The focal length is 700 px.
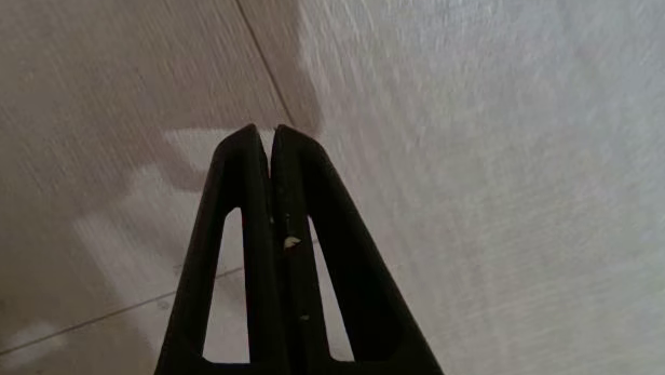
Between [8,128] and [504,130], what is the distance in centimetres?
17.3

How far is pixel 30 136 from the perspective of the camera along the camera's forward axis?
0.776 ft

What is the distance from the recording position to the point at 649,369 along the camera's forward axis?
0.30 meters

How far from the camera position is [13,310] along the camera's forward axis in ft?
0.88

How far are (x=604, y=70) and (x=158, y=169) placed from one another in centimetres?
15.2

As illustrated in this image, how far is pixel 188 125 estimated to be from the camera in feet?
0.78

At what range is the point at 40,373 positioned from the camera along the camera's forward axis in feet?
0.92

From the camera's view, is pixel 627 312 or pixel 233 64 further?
pixel 627 312

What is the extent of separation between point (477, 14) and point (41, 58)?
14.4 cm

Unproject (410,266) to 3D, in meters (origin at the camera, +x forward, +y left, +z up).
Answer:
(0.270, -0.027, -0.029)

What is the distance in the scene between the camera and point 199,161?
0.24 meters

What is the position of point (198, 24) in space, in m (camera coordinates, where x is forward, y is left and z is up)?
(0.223, 0.045, 0.053)

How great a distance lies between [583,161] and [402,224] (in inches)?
2.53

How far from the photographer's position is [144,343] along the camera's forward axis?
278 mm

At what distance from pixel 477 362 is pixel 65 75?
193 mm

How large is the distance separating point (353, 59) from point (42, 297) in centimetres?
15.3

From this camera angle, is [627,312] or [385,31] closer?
[385,31]

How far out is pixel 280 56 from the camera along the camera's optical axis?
231 mm

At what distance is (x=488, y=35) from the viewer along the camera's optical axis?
233mm

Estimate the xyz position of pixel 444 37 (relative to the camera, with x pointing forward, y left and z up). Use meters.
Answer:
(0.233, -0.034, 0.048)
